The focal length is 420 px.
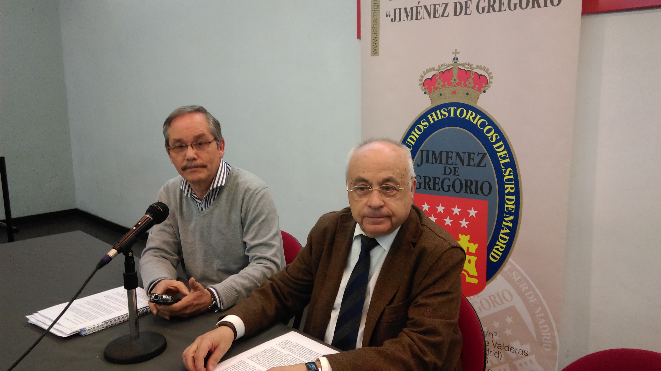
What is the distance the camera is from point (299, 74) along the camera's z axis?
9.94 ft

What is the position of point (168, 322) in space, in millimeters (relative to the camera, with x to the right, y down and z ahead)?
(-543, 459, 1401)

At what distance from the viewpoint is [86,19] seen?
5211 mm

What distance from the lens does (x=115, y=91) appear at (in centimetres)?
500

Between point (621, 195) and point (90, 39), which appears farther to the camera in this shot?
point (90, 39)

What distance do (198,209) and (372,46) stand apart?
4.21ft

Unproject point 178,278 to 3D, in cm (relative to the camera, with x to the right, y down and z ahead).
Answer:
(-65, 40, 179)

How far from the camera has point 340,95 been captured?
282cm

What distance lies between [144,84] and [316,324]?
3943 mm

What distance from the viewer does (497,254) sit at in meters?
2.07

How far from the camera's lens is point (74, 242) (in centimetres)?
225

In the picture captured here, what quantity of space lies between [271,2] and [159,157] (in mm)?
2191

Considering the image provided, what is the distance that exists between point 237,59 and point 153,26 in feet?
4.53

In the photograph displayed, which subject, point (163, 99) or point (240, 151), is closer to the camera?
point (240, 151)

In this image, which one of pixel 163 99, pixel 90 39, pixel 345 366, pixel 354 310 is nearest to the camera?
pixel 345 366

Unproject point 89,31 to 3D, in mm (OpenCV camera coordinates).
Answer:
(-2987, -1915, 5191)

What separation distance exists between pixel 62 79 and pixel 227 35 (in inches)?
147

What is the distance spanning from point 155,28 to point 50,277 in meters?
3.12

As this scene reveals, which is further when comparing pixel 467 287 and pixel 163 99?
pixel 163 99

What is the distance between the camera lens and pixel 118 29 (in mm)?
4723

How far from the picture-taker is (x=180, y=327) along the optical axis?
137cm

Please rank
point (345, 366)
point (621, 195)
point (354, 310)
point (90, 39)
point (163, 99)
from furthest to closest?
point (90, 39)
point (163, 99)
point (621, 195)
point (354, 310)
point (345, 366)

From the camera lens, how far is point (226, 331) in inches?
48.8
